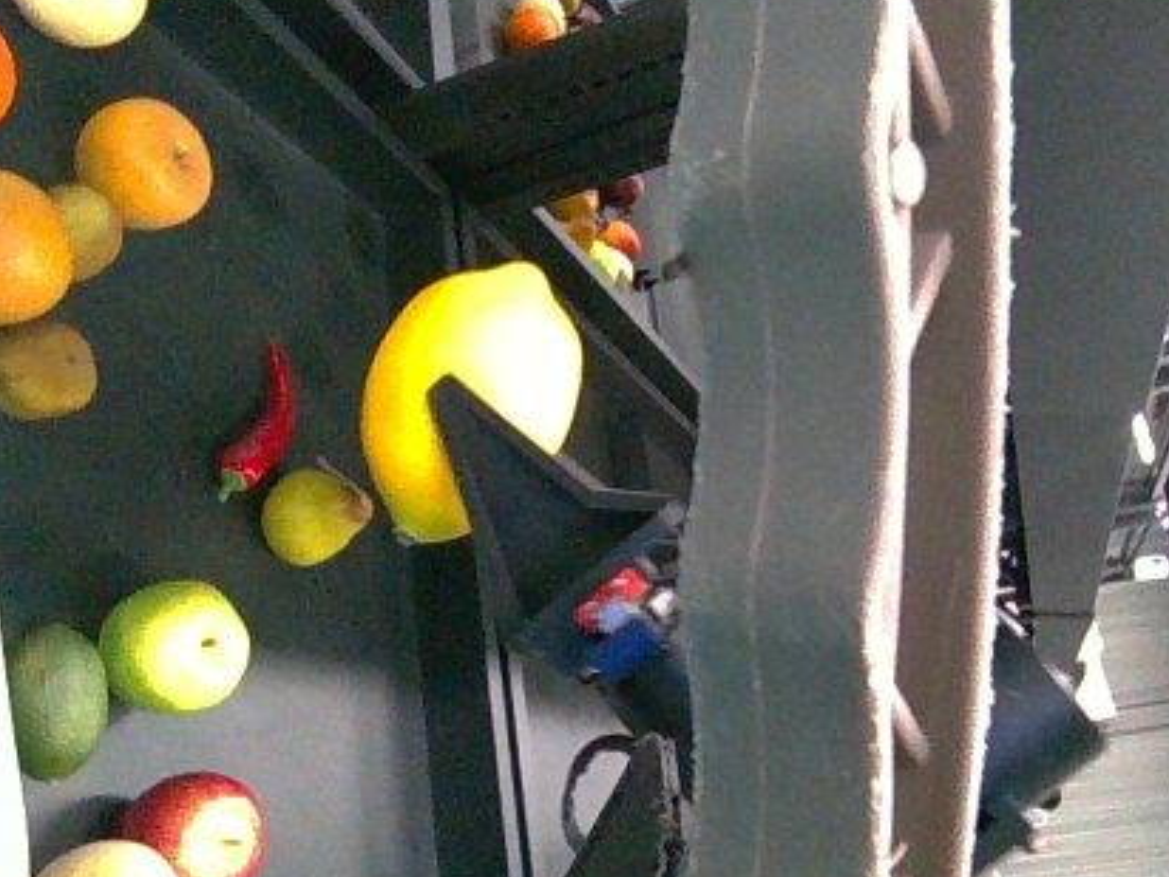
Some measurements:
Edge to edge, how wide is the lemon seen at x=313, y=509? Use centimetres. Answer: Approx. 7.2 centimetres
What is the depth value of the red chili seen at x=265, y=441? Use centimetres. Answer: Approx. 80.4 centimetres
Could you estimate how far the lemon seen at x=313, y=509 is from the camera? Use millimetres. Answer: Approx. 800 millimetres
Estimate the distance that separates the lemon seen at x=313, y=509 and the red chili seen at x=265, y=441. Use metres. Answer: Approx. 0.060 metres
